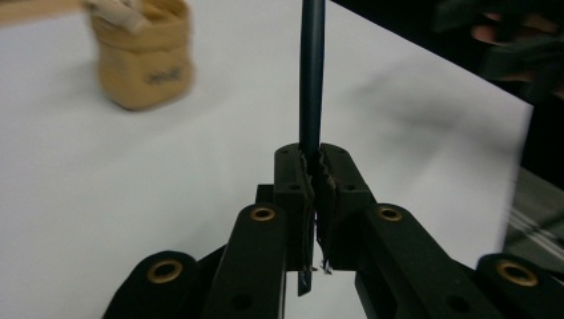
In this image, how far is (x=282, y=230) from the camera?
0.215 feet

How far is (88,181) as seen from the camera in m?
0.20

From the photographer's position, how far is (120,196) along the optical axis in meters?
0.20

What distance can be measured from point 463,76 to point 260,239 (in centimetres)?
49.8

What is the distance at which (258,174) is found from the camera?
0.24m

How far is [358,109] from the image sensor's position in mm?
327

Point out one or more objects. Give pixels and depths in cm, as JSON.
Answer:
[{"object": "small tan sack-shaped pot", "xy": [142, 56], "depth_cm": 22.1}, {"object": "thin dark stick", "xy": [313, 73], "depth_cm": 9.0}]

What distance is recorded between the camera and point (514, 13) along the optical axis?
10.02 inches

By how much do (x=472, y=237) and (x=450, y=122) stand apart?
0.16 m

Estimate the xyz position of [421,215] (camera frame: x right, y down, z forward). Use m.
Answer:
(0.121, 0.049, 0.247)

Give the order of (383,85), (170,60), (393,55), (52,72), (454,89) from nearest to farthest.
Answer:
(170,60) < (52,72) < (383,85) < (454,89) < (393,55)

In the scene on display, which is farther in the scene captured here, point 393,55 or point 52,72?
point 393,55

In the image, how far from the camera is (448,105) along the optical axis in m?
0.38

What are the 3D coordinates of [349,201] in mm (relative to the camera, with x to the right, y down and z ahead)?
(18, 11, 76)

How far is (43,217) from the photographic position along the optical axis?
18.2 cm

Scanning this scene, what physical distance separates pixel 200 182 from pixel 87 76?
0.16 metres

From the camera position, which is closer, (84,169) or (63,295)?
(63,295)

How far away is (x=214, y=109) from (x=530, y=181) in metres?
1.44
